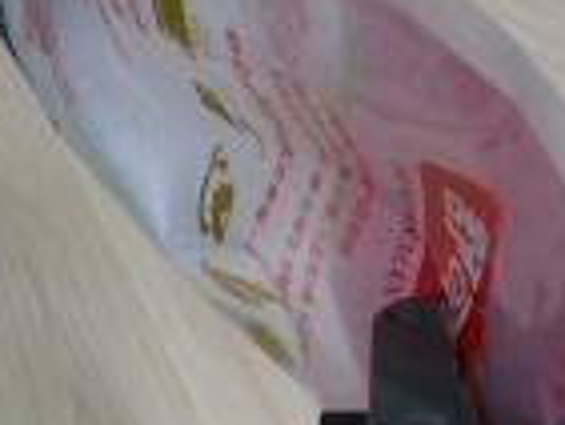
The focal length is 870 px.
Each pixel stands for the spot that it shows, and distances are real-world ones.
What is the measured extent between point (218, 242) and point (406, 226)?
5.7 cm

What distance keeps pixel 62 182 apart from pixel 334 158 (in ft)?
1.147

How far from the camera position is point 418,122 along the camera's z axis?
10.4 centimetres

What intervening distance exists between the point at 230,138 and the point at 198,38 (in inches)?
0.66

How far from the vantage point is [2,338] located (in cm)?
38.6

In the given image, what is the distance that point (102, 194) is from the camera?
0.442 m

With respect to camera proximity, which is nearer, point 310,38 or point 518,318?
point 518,318

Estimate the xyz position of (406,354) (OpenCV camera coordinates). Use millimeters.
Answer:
(13, 15, 91)

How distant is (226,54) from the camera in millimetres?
141

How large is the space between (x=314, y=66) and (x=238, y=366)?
0.238m

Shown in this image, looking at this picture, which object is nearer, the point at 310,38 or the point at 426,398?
the point at 426,398

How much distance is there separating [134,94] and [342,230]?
57mm

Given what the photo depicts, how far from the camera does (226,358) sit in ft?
1.147

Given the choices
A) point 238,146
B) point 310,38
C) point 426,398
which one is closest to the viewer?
point 426,398

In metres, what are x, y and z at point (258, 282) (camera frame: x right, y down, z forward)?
(-0.004, 0.013, 0.160)

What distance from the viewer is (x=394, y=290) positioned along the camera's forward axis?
126mm

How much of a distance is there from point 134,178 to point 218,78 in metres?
0.039

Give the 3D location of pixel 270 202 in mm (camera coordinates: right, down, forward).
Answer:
(-2, -1, 149)

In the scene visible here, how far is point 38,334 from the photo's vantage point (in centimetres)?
38.3

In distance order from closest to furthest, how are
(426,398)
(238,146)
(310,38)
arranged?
1. (426,398)
2. (310,38)
3. (238,146)

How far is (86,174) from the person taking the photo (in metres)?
0.458

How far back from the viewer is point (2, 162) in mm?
482
